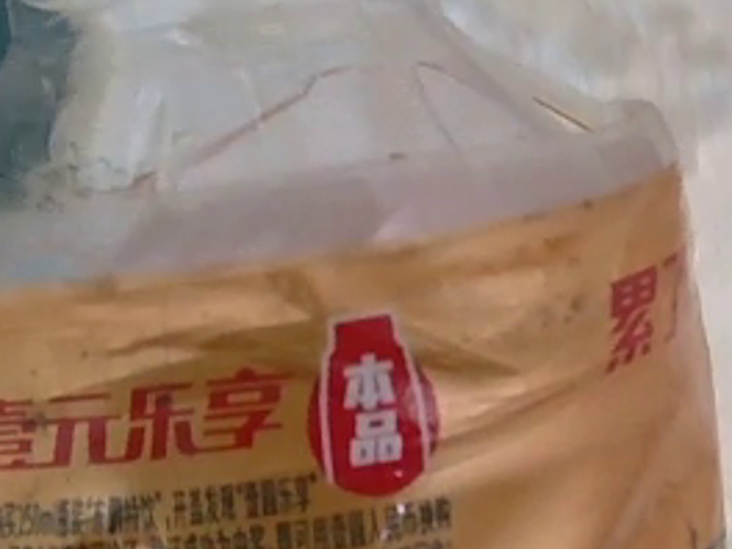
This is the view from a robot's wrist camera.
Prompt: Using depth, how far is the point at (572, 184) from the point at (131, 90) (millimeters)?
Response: Roughly 29 millimeters

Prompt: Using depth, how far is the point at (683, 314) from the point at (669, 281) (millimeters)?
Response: Roughly 3 millimeters

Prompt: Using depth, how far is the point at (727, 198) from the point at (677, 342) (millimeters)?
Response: Roughly 228 millimeters

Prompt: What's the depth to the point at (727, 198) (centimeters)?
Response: Roughly 28.4 centimeters

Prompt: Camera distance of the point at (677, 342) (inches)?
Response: Roughly 2.7 inches

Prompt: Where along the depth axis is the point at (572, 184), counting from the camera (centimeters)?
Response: Roughly 6.4 centimeters

